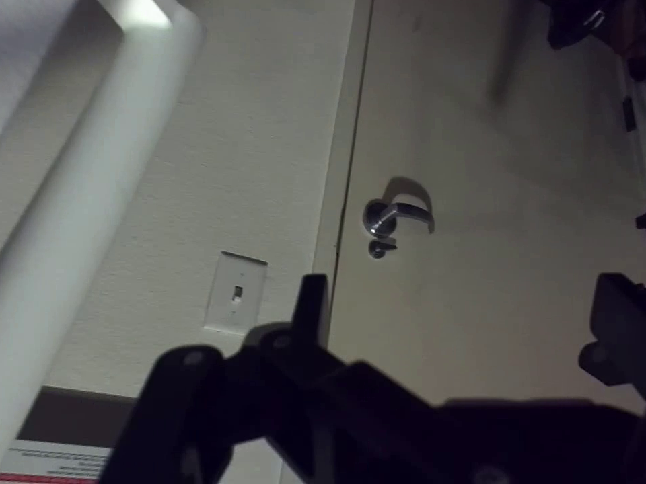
**Moving the top-door handle only sideways to close the gap with the light switch, does it go left or right?**
left

**Sliding the top-door handle away from the light switch? Push it right or left, as the camera sees it?**
right

